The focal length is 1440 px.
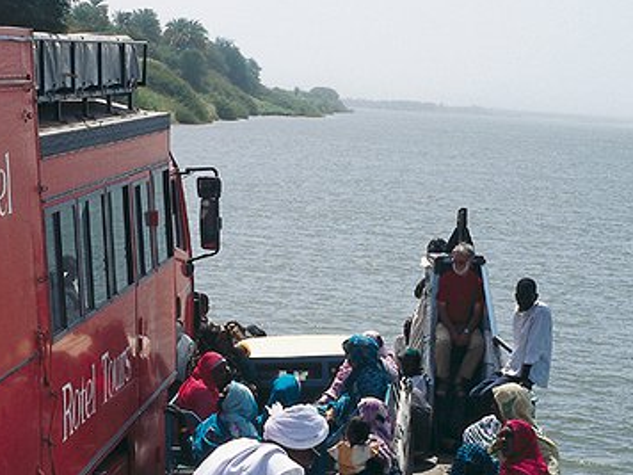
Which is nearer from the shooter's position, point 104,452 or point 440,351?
point 104,452

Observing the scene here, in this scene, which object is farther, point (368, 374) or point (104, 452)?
point (368, 374)

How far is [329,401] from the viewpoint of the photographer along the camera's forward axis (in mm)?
10226

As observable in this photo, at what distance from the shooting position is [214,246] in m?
12.1

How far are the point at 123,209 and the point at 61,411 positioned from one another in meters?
2.24

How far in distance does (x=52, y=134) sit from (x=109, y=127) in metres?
1.46

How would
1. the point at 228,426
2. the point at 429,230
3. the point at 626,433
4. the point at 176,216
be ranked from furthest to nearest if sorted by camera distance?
the point at 429,230 → the point at 626,433 → the point at 176,216 → the point at 228,426

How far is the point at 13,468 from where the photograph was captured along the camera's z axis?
6469mm

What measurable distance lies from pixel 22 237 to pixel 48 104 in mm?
1747

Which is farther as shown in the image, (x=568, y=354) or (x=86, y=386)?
(x=568, y=354)

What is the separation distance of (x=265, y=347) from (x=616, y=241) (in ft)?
123

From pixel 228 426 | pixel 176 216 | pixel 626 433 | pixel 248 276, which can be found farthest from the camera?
pixel 248 276

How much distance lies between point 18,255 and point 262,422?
384 centimetres

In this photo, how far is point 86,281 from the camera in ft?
26.5

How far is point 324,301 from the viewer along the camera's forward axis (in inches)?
1214

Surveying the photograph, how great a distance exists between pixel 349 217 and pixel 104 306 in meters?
43.9

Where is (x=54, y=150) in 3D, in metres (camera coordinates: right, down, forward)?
(-1.36, -0.45, 7.43)

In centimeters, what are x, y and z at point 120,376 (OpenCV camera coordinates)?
(-122, 86, 889)

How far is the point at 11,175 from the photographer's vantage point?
659 cm

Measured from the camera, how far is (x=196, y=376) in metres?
10.4

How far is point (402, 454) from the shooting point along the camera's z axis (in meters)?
10.8

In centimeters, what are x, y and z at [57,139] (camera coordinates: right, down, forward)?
(-135, -51, 750)

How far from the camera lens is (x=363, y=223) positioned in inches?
1988
